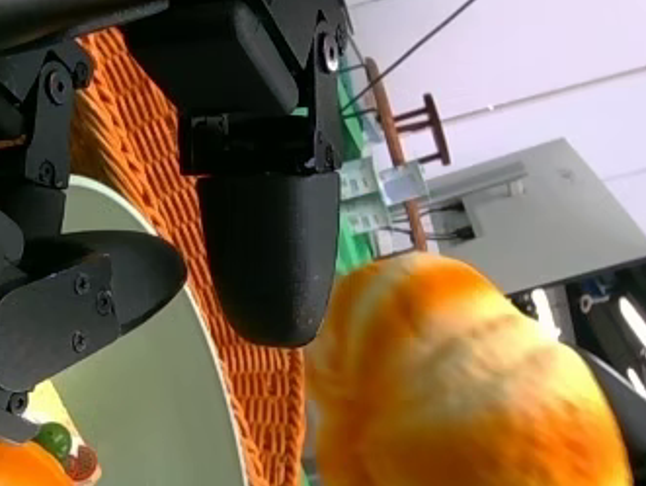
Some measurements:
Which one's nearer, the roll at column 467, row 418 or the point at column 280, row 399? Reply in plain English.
It's the roll at column 467, row 418.
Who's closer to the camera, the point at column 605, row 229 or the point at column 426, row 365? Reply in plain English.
Looks like the point at column 426, row 365.
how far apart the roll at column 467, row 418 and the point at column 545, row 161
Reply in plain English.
roughly 159.9 centimetres
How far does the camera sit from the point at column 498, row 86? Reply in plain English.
The depth is 208.3 centimetres.
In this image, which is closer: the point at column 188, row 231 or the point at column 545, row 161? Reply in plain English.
The nearer one is the point at column 188, row 231.
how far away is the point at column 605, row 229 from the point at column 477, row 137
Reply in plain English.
~75.7 centimetres
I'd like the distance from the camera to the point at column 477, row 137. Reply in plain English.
217.2 centimetres from the camera.
